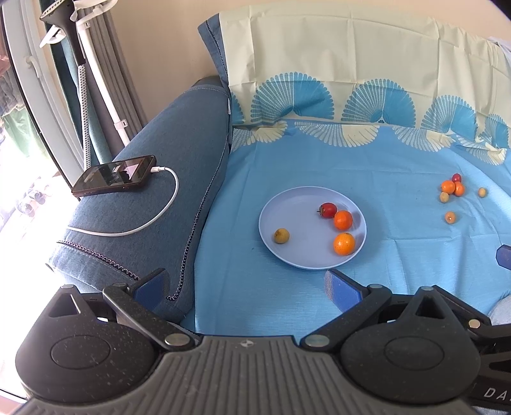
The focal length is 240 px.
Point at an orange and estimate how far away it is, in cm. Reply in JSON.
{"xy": [345, 241], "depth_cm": 36.9}
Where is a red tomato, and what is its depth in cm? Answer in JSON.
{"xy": [327, 211], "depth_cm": 43.5}
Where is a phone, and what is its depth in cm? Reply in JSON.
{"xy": [123, 175], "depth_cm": 34.1}
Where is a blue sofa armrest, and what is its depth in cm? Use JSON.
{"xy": [187, 139], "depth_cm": 47.2}
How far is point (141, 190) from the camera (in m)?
0.337
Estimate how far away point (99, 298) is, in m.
0.084
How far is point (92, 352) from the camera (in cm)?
4.6
